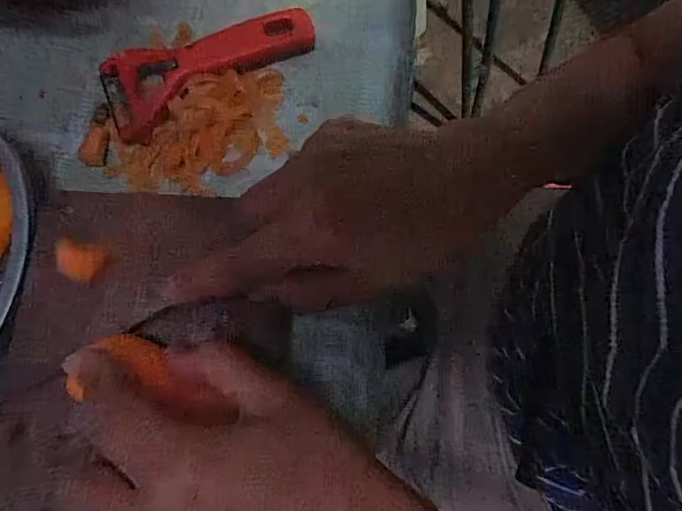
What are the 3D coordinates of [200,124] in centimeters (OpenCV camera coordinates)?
(-9.0, -8.4, 29.0)

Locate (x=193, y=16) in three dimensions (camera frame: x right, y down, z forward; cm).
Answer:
(-10.7, -17.4, 32.7)

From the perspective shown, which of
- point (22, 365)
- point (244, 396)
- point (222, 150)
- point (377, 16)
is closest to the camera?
point (244, 396)

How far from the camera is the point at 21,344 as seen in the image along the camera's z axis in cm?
23.7

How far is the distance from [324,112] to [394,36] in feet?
0.266

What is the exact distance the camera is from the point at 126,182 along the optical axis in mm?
296

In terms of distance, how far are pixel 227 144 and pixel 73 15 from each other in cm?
17.5

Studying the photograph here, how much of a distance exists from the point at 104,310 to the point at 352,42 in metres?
0.236

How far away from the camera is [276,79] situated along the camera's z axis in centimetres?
30.6

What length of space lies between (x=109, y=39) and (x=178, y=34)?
0.055 m

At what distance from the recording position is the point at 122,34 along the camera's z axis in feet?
1.100

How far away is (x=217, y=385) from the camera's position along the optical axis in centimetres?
17.4

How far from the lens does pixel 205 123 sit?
29.0 cm

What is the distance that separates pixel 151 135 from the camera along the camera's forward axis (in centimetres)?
29.5

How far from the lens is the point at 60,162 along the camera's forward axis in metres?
0.302

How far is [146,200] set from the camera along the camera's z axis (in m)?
0.242

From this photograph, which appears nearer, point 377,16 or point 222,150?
point 222,150

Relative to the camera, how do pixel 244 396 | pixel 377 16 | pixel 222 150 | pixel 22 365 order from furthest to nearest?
pixel 377 16
pixel 222 150
pixel 22 365
pixel 244 396

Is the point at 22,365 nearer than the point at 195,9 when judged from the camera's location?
Yes

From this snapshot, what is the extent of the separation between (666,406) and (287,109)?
257 millimetres

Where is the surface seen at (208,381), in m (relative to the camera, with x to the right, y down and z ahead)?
(-0.051, 0.048, 0.176)

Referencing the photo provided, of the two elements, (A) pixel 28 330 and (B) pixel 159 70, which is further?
(B) pixel 159 70

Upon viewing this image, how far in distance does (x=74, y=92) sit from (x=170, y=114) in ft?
0.284
